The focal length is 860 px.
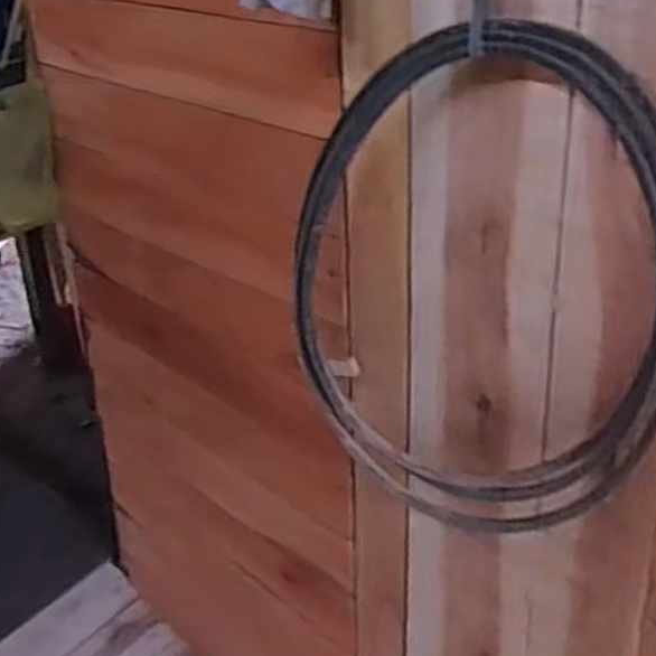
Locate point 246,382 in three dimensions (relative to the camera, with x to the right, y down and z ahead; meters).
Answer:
(-0.128, 0.081, 1.343)

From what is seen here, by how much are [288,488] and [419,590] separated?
252mm

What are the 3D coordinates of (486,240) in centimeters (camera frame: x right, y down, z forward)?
(17.0, -9.8, 95.3)

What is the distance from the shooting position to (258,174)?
1.160 metres

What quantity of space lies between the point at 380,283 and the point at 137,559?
125.4 cm

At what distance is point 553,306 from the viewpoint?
951 millimetres

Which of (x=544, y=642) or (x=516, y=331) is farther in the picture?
(x=544, y=642)

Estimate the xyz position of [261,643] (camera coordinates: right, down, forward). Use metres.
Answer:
(-0.146, 0.649, 1.888)

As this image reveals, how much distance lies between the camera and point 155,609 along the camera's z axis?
209.6 cm

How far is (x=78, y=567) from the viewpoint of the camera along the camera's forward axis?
2570mm

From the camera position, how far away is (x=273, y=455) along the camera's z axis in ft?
4.592

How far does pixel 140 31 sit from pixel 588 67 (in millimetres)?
657

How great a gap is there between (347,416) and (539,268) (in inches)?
12.08

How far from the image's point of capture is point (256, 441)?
4.661ft

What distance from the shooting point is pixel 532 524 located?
1.082 m

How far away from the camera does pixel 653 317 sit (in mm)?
884

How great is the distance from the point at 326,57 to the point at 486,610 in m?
0.771

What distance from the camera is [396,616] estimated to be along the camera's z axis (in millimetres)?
1378

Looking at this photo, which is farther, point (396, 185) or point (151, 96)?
point (151, 96)

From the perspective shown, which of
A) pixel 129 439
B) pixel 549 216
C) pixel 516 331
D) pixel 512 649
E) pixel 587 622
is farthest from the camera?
pixel 129 439

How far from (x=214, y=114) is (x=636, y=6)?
0.602 meters

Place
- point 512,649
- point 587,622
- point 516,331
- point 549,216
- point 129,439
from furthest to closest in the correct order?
point 129,439 → point 512,649 → point 587,622 → point 516,331 → point 549,216

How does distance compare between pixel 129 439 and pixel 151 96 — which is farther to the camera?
pixel 129 439
